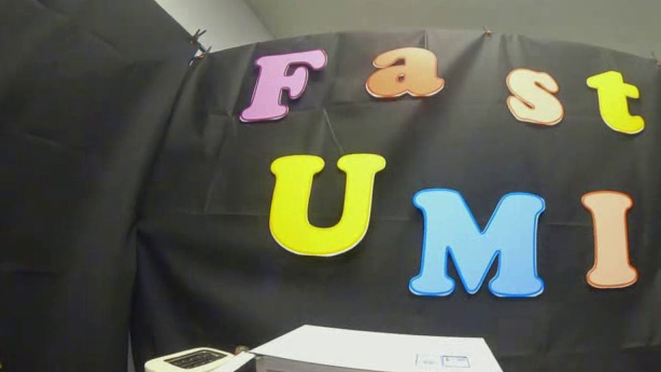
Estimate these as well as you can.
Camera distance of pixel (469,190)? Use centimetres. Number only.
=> 85.5
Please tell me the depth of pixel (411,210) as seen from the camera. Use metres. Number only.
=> 0.870
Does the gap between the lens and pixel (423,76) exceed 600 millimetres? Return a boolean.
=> True
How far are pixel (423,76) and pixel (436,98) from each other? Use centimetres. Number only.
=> 11.4
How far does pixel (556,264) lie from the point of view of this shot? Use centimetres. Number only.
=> 71.9
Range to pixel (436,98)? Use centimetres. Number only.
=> 99.3
